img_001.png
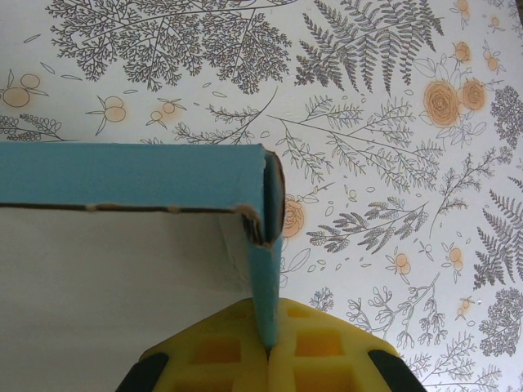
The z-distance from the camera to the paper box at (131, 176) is 0.06 meters.
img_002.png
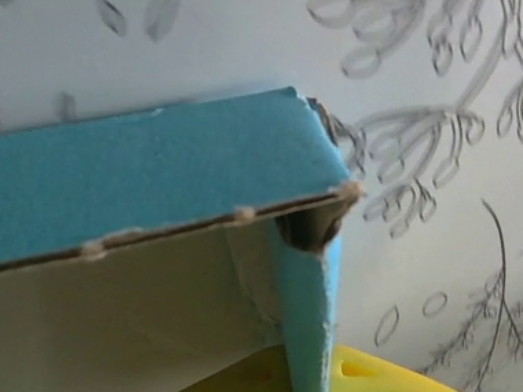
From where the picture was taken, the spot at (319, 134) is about 0.06 meters away.
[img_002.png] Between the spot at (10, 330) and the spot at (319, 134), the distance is 0.06 meters.
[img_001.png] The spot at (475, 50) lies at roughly 0.29 meters from the camera.
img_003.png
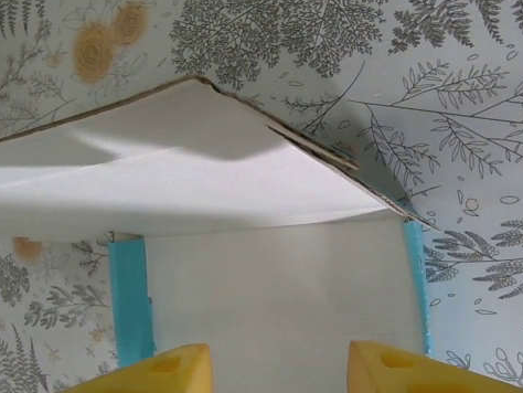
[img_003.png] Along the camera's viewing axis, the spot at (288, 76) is 0.25 meters out.
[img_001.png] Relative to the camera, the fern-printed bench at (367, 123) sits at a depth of 0.24 meters.
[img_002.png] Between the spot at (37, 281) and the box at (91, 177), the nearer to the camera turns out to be the box at (91, 177).
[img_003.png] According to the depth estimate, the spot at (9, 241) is 0.39 meters from the camera.
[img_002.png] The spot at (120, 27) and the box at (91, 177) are 0.02 meters apart.
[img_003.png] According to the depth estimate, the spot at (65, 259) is 0.36 meters from the camera.
